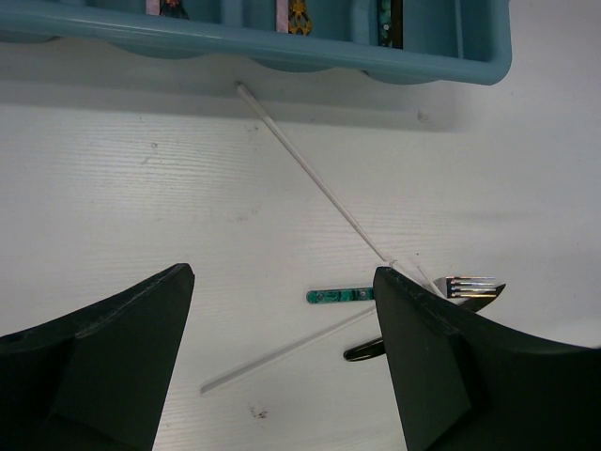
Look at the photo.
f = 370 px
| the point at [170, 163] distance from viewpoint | 0.337 meters. |
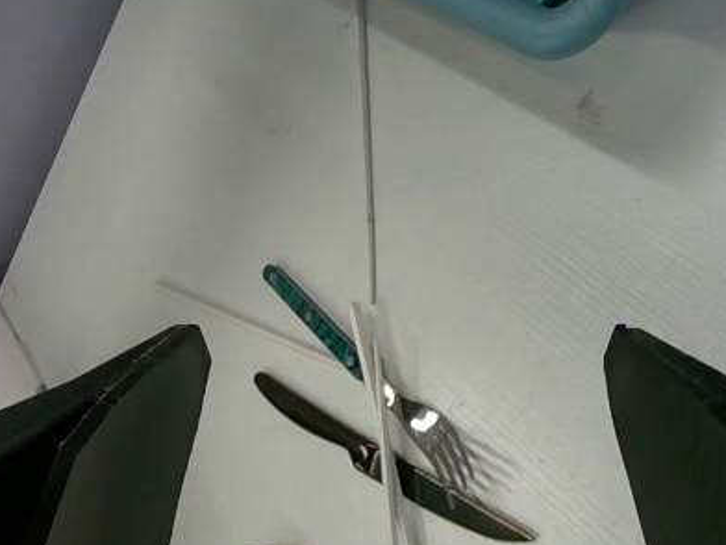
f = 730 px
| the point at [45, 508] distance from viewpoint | 0.089 meters. |
